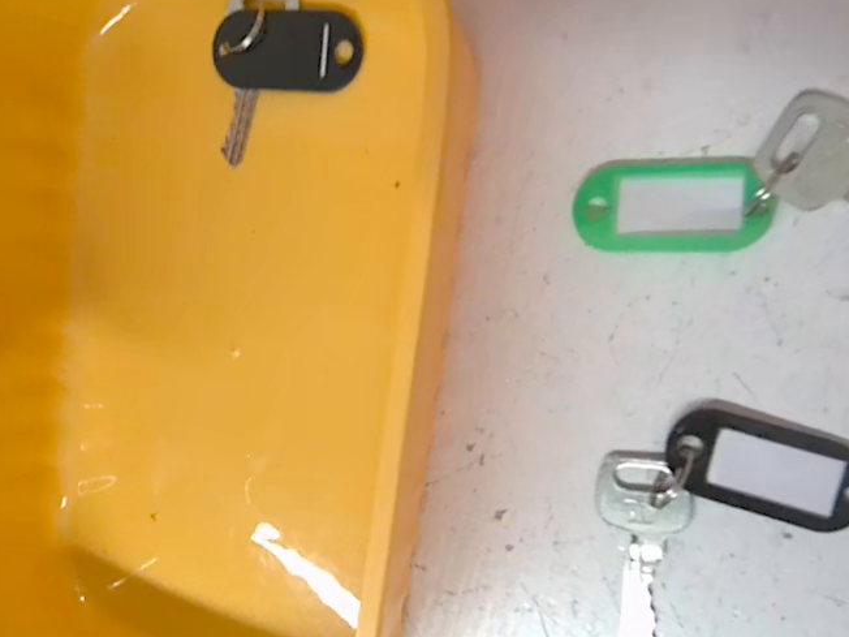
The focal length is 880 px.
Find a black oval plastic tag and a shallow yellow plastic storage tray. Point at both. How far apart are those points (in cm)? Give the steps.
Black oval plastic tag: pixel (748, 461), depth ≈ 23.1 cm
Shallow yellow plastic storage tray: pixel (182, 326), depth ≈ 30.1 cm
Offset across the image ≈ 16.5 cm
Depth offset = 30.1 - 23.1 = 7.0 cm
Total distance = √(offset across the image² + depth offset²) = √(16.5² + 7.0²) = 17.9 cm
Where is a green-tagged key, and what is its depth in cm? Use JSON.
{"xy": [651, 206], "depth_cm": 23.4}
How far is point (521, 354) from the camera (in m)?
0.26
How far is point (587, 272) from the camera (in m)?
0.24
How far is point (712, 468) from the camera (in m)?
0.23
